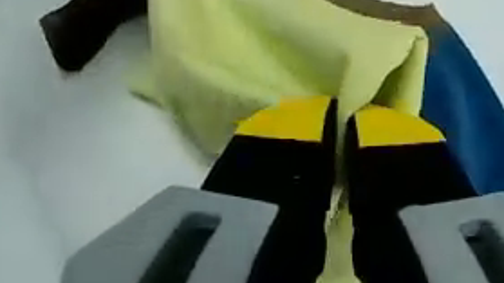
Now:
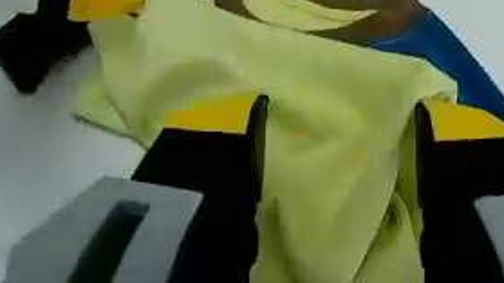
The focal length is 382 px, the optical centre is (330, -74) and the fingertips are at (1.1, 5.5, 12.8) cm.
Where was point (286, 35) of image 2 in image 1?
[323, 38]
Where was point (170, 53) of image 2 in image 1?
[217, 48]
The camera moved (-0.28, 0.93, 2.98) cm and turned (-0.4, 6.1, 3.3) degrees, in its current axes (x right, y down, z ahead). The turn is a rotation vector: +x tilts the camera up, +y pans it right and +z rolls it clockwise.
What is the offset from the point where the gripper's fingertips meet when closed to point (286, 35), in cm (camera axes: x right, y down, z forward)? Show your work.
Same point in image 1: (323, 38)
Lens distortion: small
Corrected for the turn = (323, 38) rotated by (0.4, -6.1, -3.3) degrees = (289, 37)
Shift in x = 289 − 286 = 3 px, too small to triangulate
Depth by eye ≈ 17.8 cm
Right of the camera = (x − centre x) × depth / focal length = (286 − 330) × 17.8 / 382 = -2.1 cm
Down from the camera = (y − centre y) × depth / focal length = (35 − (-74)) × 17.8 / 382 = 5.1 cm
Offset = (right, down, depth) − fingertips = (-2.1, 5.1, 17.8) − (1.1, 5.5, 12.8) = (-3.2, -0.4, 5.0) cm
Between the fingers? no
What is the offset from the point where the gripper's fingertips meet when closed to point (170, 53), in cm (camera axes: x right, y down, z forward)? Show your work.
Same point in image 1: (217, 48)
Lens distortion: too large to triangulate
Depth by eye ≈ 16.6 cm
Right of the camera ≈ -7.7 cm
Down from the camera ≈ 6.1 cm
Offset = (right, down, depth) − fingertips = (-7.7, 6.1, 16.6) − (1.1, 5.5, 12.8) = (-8.8, 0.6, 3.8) cm
Between the fingers? no
